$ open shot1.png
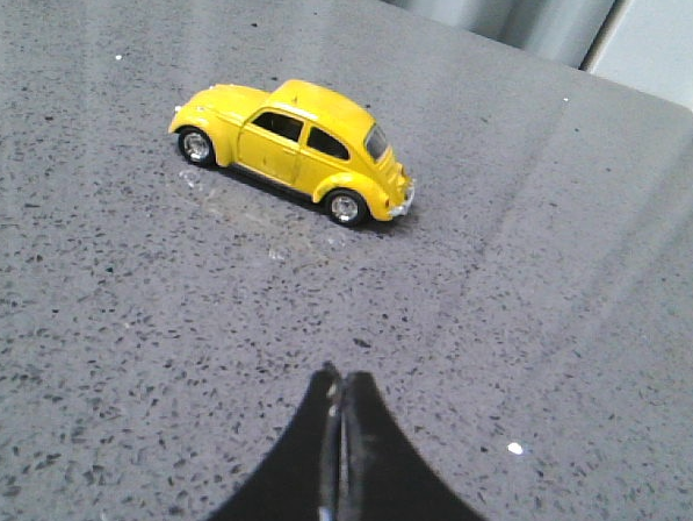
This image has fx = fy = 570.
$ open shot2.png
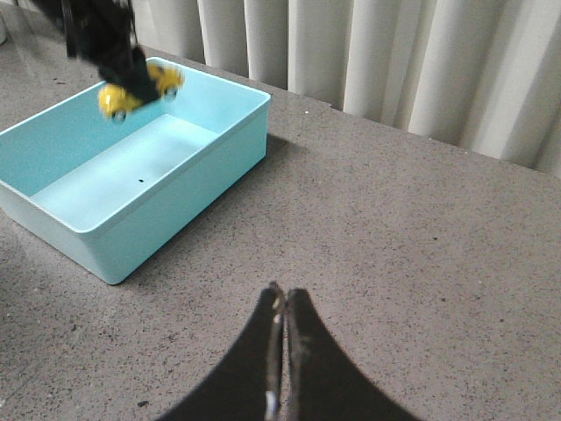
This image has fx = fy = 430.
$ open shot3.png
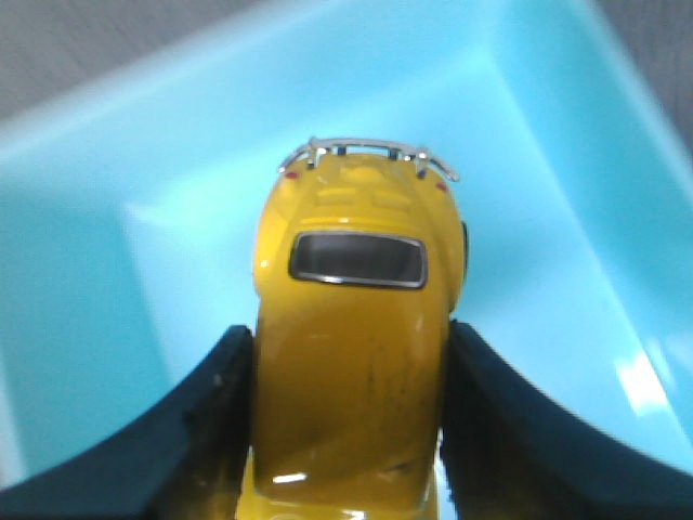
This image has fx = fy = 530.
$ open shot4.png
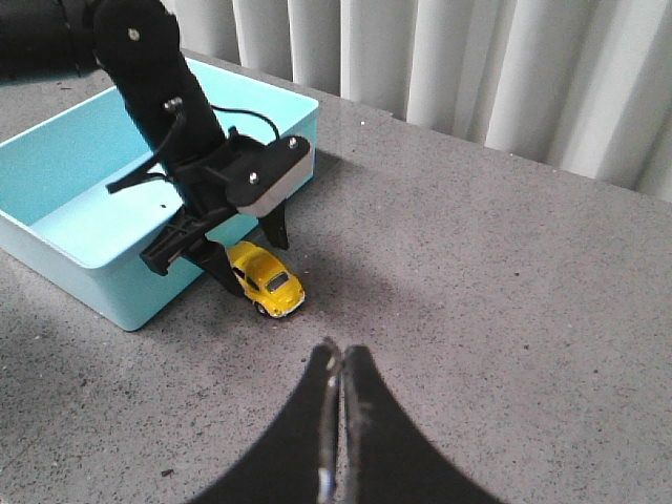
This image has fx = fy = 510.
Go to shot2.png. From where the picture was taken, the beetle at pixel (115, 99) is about 502 mm away.
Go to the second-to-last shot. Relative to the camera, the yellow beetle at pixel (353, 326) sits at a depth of 99 mm.
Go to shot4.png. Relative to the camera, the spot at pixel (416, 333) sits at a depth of 483 mm.
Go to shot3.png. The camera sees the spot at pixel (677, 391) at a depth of 231 mm.
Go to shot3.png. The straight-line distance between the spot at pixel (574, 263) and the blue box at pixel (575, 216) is 22 mm.
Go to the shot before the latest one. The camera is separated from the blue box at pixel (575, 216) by 250 mm.
